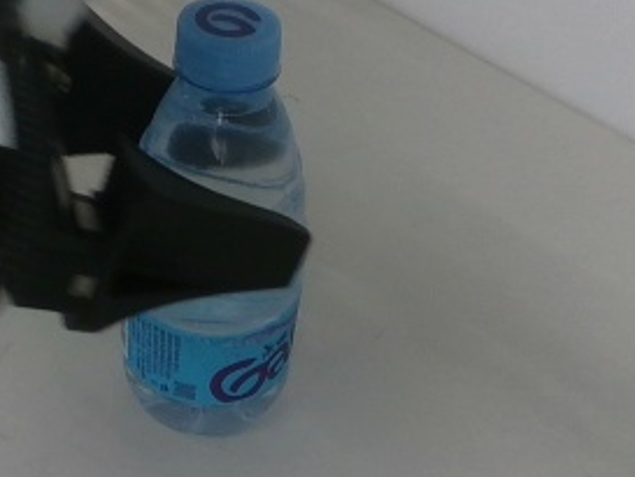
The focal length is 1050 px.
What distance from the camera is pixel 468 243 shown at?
497 millimetres

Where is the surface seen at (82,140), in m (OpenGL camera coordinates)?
(-0.079, 0.033, -0.350)

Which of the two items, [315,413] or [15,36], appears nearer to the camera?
[15,36]

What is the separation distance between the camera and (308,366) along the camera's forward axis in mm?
431

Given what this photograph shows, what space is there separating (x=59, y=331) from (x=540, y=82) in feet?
1.08

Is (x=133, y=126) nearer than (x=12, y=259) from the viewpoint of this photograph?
No

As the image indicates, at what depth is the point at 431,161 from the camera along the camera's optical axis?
0.54m

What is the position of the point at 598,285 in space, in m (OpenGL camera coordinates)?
(0.127, -0.021, -0.488)

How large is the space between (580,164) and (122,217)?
331mm

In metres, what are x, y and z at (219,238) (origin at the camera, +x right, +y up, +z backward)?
(-0.028, 0.000, -0.295)

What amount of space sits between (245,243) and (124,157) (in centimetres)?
4.2

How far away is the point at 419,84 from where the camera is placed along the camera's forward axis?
1.915 feet

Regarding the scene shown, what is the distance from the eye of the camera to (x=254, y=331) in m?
0.36

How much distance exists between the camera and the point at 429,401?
0.43m

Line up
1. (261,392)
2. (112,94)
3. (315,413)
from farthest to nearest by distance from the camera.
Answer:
1. (315,413)
2. (261,392)
3. (112,94)

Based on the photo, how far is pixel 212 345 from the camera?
35.5 cm

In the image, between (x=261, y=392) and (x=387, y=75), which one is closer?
(x=261, y=392)

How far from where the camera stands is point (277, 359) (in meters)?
0.38

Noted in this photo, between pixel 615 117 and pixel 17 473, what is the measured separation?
38.0cm

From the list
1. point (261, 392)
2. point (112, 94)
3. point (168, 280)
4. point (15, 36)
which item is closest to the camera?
point (15, 36)

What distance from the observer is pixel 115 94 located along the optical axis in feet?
1.14

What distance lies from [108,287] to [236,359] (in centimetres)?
9.0

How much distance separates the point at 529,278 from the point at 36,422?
0.748ft
